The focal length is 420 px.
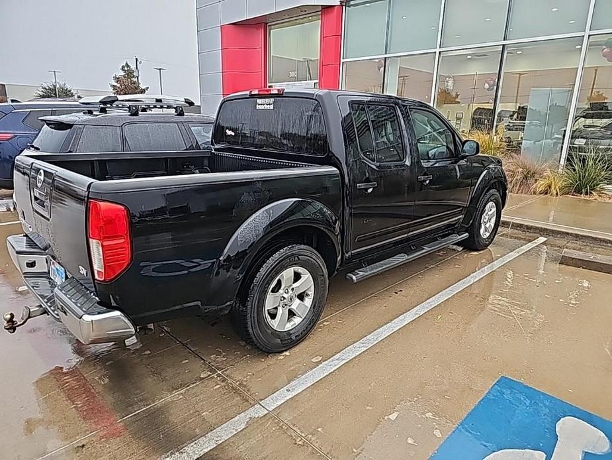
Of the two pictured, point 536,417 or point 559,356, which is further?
point 559,356

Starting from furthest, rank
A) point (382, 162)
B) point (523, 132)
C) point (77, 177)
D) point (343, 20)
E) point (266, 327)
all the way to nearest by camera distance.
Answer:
point (343, 20), point (523, 132), point (382, 162), point (266, 327), point (77, 177)

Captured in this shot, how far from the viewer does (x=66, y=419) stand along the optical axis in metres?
2.46

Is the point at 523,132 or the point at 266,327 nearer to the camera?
the point at 266,327

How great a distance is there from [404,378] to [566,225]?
16.9ft

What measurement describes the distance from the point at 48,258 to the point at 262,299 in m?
1.51

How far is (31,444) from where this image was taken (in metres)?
2.27

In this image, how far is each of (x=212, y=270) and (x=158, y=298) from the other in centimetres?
35

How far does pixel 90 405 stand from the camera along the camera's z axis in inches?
102

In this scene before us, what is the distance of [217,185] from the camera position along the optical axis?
2.53 meters

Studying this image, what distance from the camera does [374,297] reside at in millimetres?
4223

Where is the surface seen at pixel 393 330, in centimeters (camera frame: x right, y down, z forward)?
(75, 86, 357)

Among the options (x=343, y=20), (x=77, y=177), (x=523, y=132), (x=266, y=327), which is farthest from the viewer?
(x=343, y=20)

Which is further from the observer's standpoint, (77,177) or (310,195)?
(310,195)

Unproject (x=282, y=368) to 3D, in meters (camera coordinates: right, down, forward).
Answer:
(-0.17, 1.00, 3.01)

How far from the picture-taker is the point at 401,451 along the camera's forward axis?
2.27 metres

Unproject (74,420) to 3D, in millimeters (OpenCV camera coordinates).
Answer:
(-1370, 1125, 2459)

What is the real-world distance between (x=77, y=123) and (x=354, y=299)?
407cm

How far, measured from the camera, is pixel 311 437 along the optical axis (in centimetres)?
236

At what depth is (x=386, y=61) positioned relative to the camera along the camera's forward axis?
515 inches

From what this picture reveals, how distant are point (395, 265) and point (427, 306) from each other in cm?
51

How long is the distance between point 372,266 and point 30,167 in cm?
286

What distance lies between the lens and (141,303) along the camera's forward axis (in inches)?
94.1
